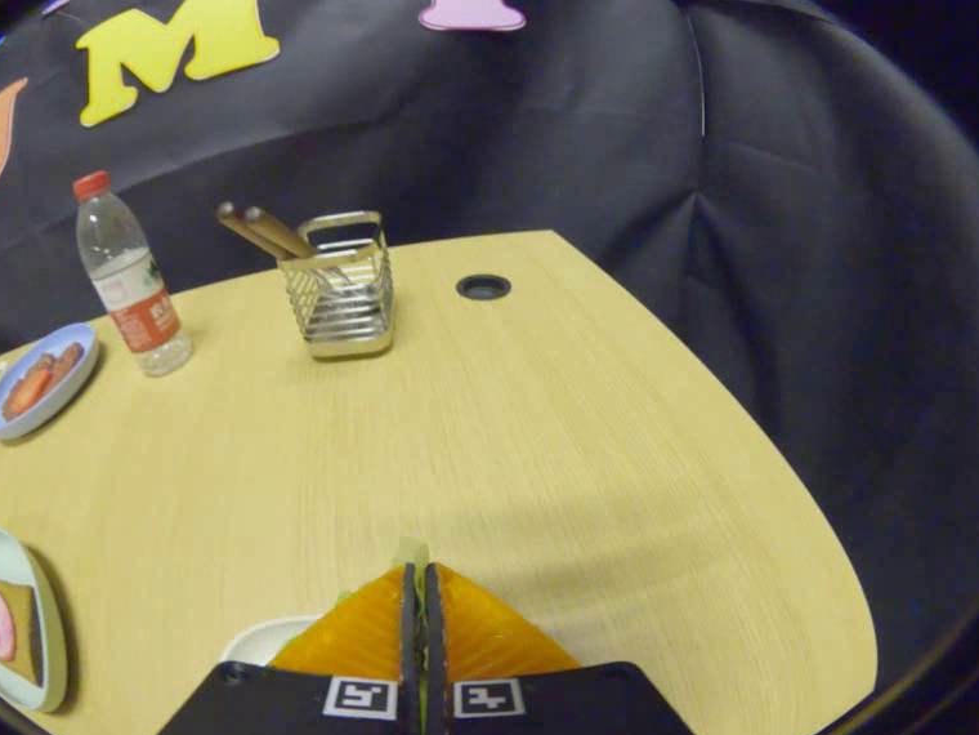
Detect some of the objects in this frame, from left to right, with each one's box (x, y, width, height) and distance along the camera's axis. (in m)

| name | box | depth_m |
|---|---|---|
| plastic bottle | [73, 170, 120, 207] | 0.251 |
| white plate | [220, 615, 101, 50] | 0.145 |
| wooden handled utensil | [242, 208, 75, 50] | 0.213 |
| metal wire basket | [278, 211, 116, 146] | 0.325 |

